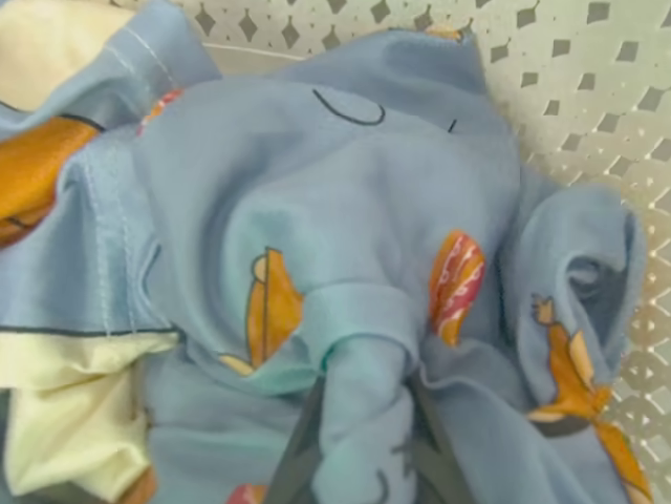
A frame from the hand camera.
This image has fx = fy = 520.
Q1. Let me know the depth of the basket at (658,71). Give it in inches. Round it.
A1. 4 in

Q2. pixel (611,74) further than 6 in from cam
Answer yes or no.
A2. No

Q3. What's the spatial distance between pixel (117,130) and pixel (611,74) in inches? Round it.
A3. 4 in

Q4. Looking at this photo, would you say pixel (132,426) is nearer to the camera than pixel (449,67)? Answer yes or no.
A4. Yes

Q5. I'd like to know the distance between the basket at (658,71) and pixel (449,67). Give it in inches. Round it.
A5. 2 in

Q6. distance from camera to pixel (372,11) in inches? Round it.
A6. 6 in

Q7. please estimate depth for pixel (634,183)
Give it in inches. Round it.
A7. 5 in

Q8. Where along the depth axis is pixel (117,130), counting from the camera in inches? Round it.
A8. 5 in

